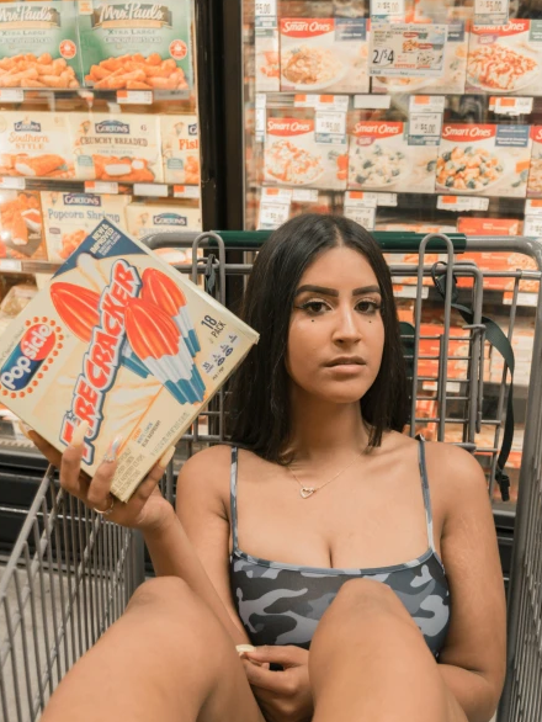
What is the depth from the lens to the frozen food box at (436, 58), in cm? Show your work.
Edges: (369, 58), (467, 58)
Physical size parallel to the image plane ≈ 27.8 cm
Size in the image = 467 - 369 = 98 px
Focal length ≈ 810 px
Distance = focal length * physical size / size in the image = 810 * 27.8 / 98 = 229.8 cm
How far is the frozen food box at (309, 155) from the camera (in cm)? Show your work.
Edges: (263, 153), (347, 153)
Physical size parallel to the image plane ≈ 25.9 cm
Size in the image = 347 - 263 = 84 px
Distance = focal length * physical size / size in the image = 810 * 25.9 / 84 = 249.8 cm
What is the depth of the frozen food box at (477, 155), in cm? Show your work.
Edges: (437, 161), (530, 161)
Physical size parallel to the image plane ≈ 27.3 cm
Size in the image = 530 - 437 = 93 px
Distance = focal length * physical size / size in the image = 810 * 27.3 / 93 = 237.8 cm
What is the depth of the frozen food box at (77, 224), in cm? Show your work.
Edges: (42, 226), (127, 226)
Physical size parallel to the image plane ≈ 28.9 cm
Size in the image = 127 - 42 = 85 px
Distance = focal length * physical size / size in the image = 810 * 28.9 / 85 = 275.4 cm
